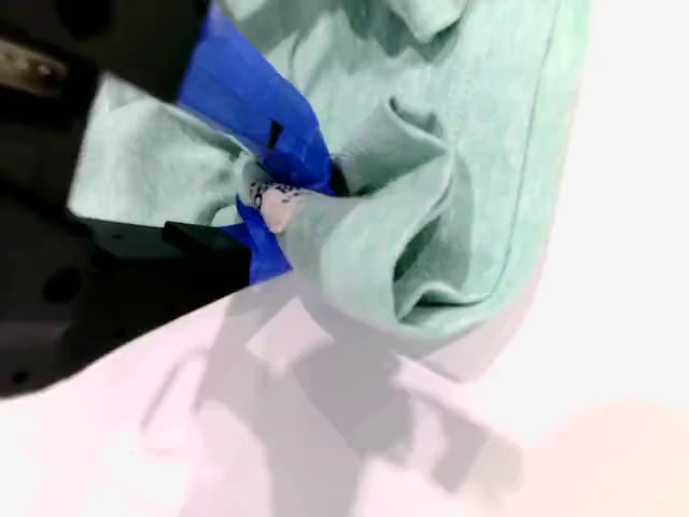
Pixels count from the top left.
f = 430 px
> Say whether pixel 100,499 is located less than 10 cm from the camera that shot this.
no
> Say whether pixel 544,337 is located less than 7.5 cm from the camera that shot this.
no
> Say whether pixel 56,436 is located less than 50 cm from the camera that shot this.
yes
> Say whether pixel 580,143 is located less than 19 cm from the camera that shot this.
yes
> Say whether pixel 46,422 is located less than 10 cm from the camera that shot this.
no
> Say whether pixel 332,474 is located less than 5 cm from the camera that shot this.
no
